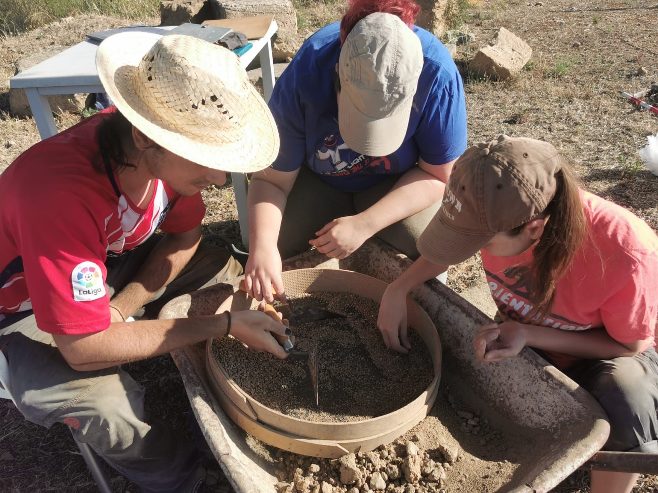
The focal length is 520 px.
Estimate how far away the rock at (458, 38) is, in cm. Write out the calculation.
Endpoints: (443, 35), (474, 40)
True span ≈ 33.9 cm
Span in pixels = √((474 - 443)² + (40 - 35)²) = 31 px
Distance from the camera = focal length × true span / span in pixels = 520 × 33.9 / 31 = 568.6 cm
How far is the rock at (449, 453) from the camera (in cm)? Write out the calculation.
Endpoints: (438, 449), (458, 449)
True span ≈ 5.8 cm
Span in pixels = 458 - 438 = 20 px
Distance from the camera = focal length × true span / span in pixels = 520 × 5.8 / 20 = 150.8 cm
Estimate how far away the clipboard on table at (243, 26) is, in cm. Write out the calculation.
Endpoints: (202, 23), (273, 18)
True span ≈ 38.9 cm
Span in pixels = √((273 - 202)² + (23 - 18)²) = 71 px
Distance from the camera = focal length × true span / span in pixels = 520 × 38.9 / 71 = 284.9 cm
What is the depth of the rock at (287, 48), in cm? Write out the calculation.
Endpoints: (278, 30), (278, 62)
True span ≈ 29.5 cm
Span in pixels = 62 - 30 = 32 px
Distance from the camera = focal length × true span / span in pixels = 520 × 29.5 / 32 = 479.4 cm
